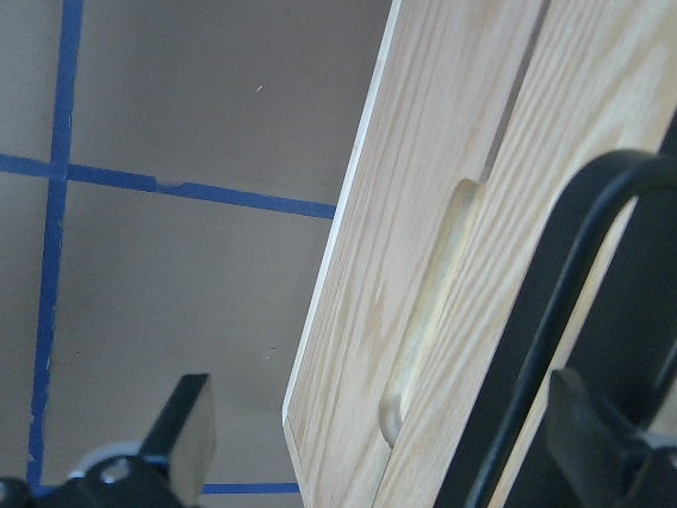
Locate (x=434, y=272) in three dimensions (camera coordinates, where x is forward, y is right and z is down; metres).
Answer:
(0.252, 0.043, 0.008)

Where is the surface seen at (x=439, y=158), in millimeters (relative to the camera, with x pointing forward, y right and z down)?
(259, 47, -45)

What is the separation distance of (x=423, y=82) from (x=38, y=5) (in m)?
0.21

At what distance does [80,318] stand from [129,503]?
301 mm

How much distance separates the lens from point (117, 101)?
12.54 inches

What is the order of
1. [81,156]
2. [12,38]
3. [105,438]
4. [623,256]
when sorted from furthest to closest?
[105,438] → [81,156] → [12,38] → [623,256]

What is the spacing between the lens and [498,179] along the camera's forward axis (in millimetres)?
213

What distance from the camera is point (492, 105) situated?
22.4 cm

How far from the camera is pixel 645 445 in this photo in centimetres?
10.9

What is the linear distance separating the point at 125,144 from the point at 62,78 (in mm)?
48

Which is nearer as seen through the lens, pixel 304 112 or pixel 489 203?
pixel 489 203

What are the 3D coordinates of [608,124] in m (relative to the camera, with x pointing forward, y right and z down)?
(0.167, 0.081, -0.039)

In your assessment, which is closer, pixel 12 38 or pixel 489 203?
pixel 489 203

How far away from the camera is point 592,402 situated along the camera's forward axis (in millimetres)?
124

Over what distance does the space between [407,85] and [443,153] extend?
6.8 cm

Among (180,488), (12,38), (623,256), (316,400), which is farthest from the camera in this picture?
(316,400)

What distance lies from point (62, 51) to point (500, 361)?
28.7cm

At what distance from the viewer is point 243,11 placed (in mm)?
318

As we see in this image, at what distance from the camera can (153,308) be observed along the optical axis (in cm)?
36.9

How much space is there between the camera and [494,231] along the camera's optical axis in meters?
0.21

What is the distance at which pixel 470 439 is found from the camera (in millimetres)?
139

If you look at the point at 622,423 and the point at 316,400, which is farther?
the point at 316,400

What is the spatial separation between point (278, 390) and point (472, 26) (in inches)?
11.23
